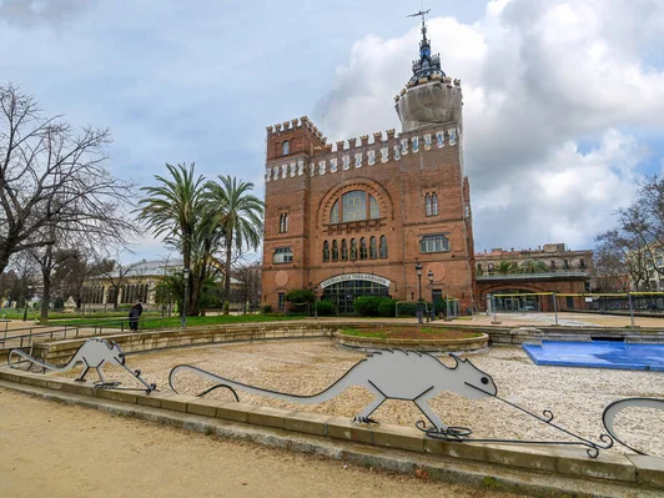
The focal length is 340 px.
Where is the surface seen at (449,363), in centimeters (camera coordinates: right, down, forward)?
(358, 349, 1053)

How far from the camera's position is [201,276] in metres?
27.5

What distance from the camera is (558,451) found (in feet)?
11.7

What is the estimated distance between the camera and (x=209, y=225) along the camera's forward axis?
2802 centimetres

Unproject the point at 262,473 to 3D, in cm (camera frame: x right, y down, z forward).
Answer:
(-73, 236, 361)

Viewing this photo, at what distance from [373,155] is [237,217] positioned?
47.9 feet

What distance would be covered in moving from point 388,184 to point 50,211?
86.9 feet

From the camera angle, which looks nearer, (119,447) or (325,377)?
(119,447)

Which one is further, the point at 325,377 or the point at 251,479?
the point at 325,377

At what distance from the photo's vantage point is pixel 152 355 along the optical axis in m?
12.3

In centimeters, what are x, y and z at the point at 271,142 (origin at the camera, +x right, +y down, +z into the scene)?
(-678, -1187, 3841)

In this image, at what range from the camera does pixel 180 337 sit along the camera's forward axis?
14067 millimetres

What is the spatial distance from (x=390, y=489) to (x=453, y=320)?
70.7 feet

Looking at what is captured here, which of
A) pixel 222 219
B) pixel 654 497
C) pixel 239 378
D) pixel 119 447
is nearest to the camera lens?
pixel 654 497

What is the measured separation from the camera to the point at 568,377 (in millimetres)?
9061

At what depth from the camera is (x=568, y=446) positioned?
385cm

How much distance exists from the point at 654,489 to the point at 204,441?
15.6ft

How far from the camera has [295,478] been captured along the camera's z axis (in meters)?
3.53

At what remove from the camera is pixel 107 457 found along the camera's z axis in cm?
393

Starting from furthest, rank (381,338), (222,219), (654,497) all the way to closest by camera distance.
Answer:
1. (222,219)
2. (381,338)
3. (654,497)

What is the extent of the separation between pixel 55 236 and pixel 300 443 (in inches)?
553

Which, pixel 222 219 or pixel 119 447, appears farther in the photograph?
pixel 222 219

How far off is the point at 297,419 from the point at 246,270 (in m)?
48.2
